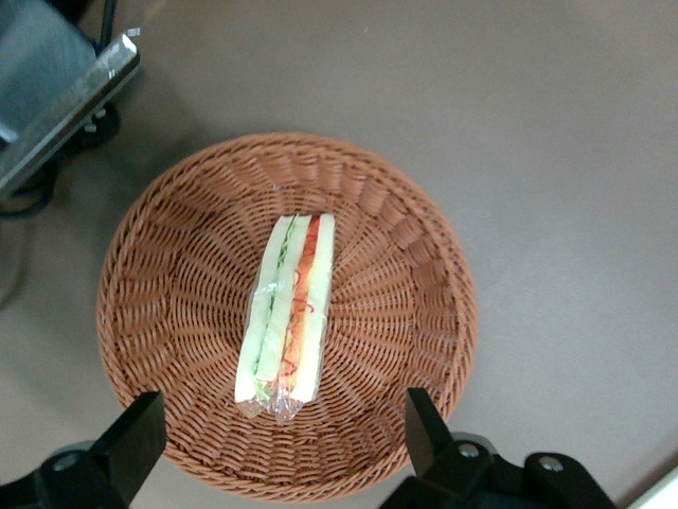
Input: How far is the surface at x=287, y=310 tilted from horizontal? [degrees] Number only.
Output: 44
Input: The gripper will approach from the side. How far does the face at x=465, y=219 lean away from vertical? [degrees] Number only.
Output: 90
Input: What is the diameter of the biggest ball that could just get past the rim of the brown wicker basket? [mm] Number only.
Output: 270
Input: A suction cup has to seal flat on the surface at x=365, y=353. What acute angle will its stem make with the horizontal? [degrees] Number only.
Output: 85
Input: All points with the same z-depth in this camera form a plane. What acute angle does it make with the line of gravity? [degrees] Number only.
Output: 84
